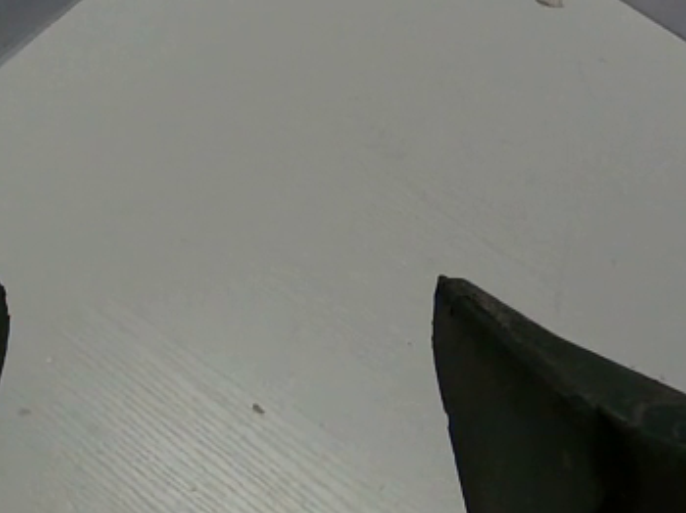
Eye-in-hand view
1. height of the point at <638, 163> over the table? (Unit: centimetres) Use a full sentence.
Relative to the table, the height of the point at <638, 163> is 0.0 centimetres.
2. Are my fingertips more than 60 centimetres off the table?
nope
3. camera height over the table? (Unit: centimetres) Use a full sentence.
The camera is 40.0 centimetres above the table.
